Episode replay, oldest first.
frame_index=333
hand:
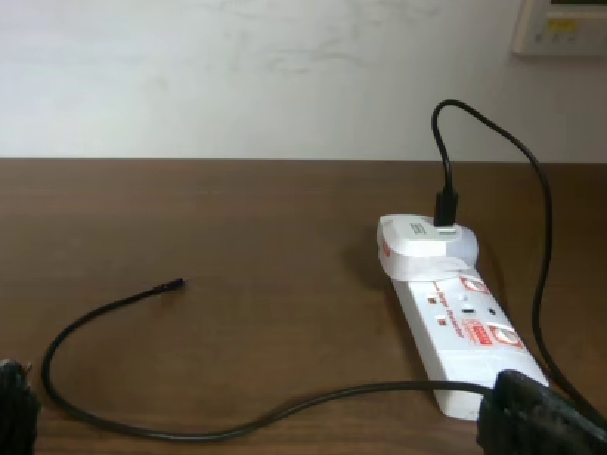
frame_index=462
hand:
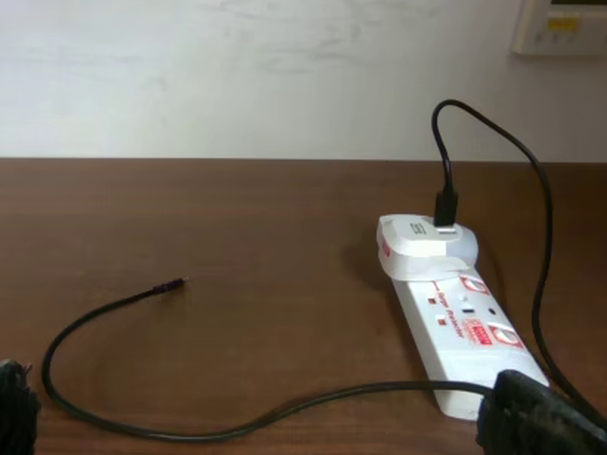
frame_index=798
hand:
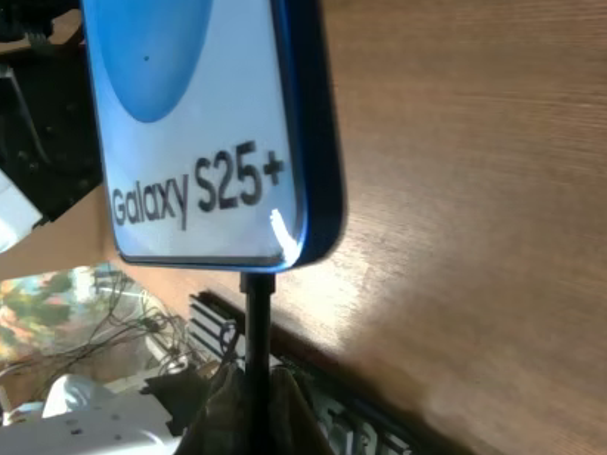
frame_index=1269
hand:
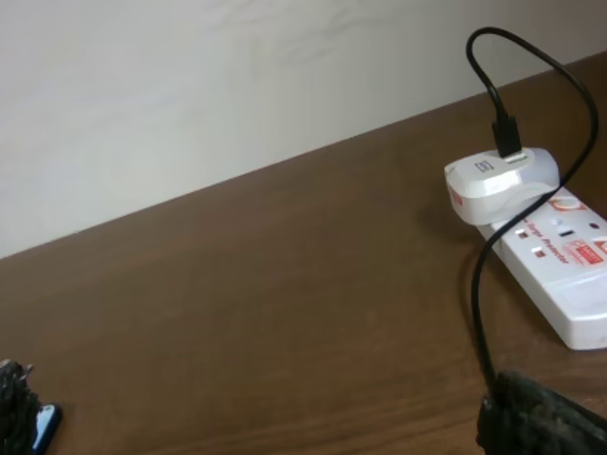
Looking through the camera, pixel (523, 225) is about 0.34 meters away.
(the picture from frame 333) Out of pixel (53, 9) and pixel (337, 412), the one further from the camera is pixel (53, 9).
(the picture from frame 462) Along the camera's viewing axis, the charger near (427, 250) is 0.37 meters out.
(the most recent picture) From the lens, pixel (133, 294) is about 0.47 meters away.
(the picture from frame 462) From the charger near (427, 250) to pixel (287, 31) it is 0.32 meters.
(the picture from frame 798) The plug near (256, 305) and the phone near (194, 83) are 0.05 meters apart.
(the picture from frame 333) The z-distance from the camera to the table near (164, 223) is 0.47 meters.
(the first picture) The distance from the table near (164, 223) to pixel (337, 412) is 0.27 meters.
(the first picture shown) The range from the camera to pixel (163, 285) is 0.38 meters.
